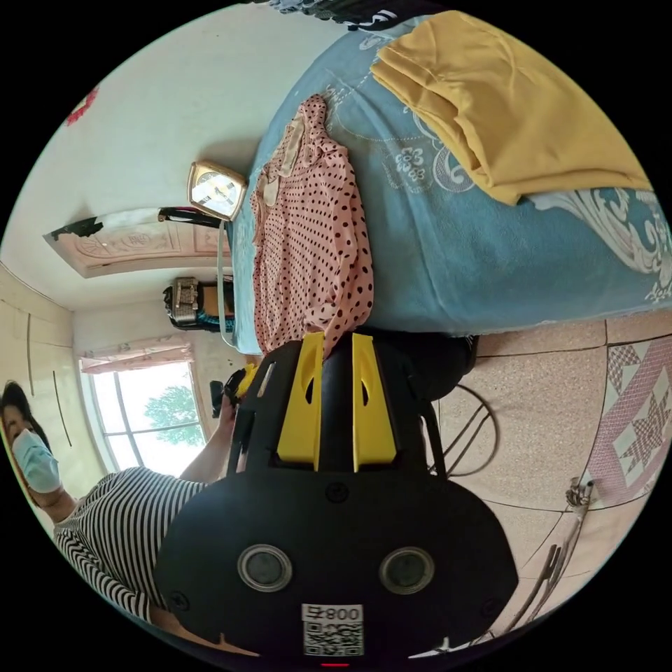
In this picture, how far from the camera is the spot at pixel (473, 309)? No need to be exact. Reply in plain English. The range from the camera to the spot at pixel (473, 309) is 0.17 meters.
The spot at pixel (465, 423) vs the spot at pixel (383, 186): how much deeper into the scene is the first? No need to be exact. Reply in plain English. In this image, the spot at pixel (465, 423) is behind the spot at pixel (383, 186) by roughly 0.52 meters.
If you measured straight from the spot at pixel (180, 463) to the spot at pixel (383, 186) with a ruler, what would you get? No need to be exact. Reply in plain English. The spot at pixel (180, 463) and the spot at pixel (383, 186) are 4.69 meters apart.
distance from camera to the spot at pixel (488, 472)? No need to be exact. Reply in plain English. The range from the camera to the spot at pixel (488, 472) is 0.61 meters.
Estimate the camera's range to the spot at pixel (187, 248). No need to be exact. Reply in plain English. From the look of it, the spot at pixel (187, 248) is 1.64 meters from the camera.
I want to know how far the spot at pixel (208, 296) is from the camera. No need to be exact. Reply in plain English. The estimated depth of the spot at pixel (208, 296) from the camera is 2.32 meters.
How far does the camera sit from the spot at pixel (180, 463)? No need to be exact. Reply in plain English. The depth at the spot at pixel (180, 463) is 2.61 meters.
